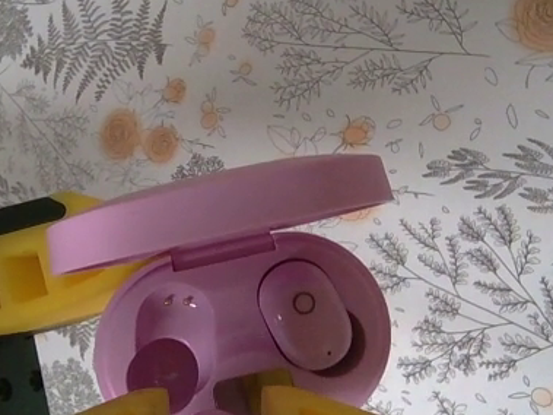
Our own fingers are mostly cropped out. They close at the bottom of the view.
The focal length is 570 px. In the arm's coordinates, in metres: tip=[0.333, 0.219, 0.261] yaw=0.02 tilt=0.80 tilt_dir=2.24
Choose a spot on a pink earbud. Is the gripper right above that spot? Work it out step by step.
Pink earbud: pixel (307, 316)
Going straight down, the gripper lands at: (215, 412)
Gap right in the image ≈ 0.008 m
Gap up in the image ≈ 0.015 m
Image right, in the arm's axes = (cos(yaw), sin(yaw)) = (cos(0.02), sin(0.02)) = (1.000, 0.020)
Image up, in the arm's axes = (-sin(yaw), cos(yaw)) = (-0.020, 1.000)
Move = gap right × image right + gap up × image up = 0.008 × (1.000, 0.020) + 0.015 × (-0.020, 1.000) = (0.008, 0.015) m
Target = tip + move = (0.333, 0.219) + (0.008, 0.015) = (0.341, 0.234) m
Length of the move = √(0.008² + 0.015²) = 0.017 m
Lined up (within 0.02 m)? 0.017 < 0.02, so yes
